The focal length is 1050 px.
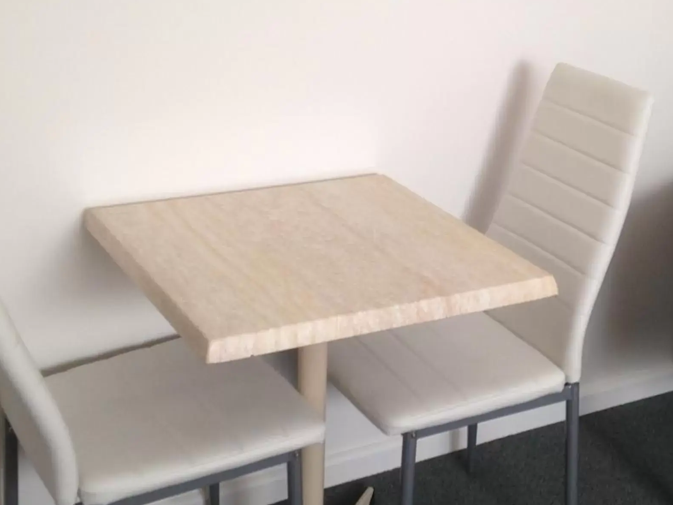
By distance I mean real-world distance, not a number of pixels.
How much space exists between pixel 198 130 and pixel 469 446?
0.99 m

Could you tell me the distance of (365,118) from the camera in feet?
7.04

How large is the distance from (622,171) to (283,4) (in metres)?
0.71

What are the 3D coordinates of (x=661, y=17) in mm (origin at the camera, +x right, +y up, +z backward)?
(764, 555, -2398)

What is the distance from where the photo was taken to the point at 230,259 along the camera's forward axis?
1.72m

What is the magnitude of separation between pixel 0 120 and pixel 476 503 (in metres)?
1.29

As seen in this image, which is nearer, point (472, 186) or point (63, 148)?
point (63, 148)

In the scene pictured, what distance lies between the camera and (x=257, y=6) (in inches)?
77.2

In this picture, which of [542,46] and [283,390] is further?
[542,46]

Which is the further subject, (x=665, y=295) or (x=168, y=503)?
(x=665, y=295)

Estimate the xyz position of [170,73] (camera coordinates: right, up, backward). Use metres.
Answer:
(-0.30, 0.33, -1.94)

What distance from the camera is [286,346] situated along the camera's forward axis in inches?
58.9

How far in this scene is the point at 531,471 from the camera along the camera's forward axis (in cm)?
246

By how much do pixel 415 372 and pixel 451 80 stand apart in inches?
25.4

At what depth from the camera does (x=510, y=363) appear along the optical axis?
78.3 inches

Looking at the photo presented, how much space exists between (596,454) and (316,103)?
1.13 metres

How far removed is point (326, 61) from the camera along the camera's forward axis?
2.06 metres

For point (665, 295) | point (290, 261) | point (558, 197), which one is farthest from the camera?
point (665, 295)

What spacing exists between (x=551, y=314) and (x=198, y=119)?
77cm

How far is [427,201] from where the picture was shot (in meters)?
2.04

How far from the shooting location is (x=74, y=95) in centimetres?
188

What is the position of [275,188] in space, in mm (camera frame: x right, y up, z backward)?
(-118, 125, -2067)

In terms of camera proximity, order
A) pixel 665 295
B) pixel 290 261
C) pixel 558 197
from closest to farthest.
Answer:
1. pixel 290 261
2. pixel 558 197
3. pixel 665 295
